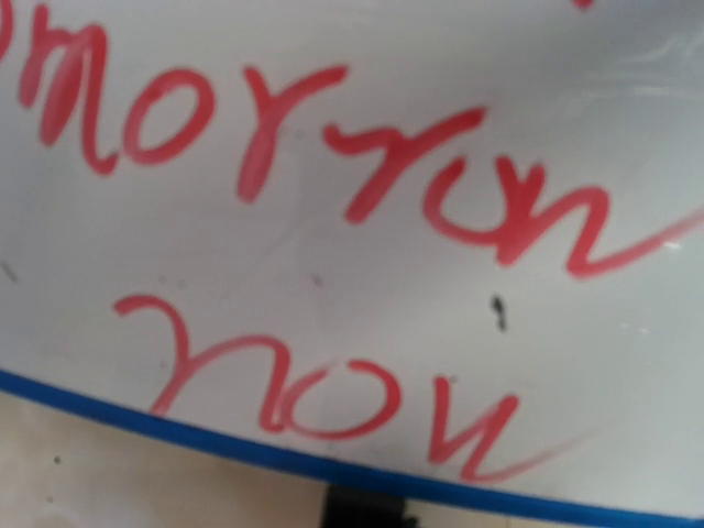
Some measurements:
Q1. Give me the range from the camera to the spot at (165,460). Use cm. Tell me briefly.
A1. That's 12.0 cm.

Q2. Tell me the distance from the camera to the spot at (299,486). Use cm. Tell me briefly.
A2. 11.8 cm.

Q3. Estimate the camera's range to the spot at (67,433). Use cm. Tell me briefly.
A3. 12.1 cm or so.

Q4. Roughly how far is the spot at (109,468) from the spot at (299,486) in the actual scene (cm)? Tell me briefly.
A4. It's about 4.4 cm.

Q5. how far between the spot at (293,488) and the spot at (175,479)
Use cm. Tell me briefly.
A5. Straight line: 2.7 cm.

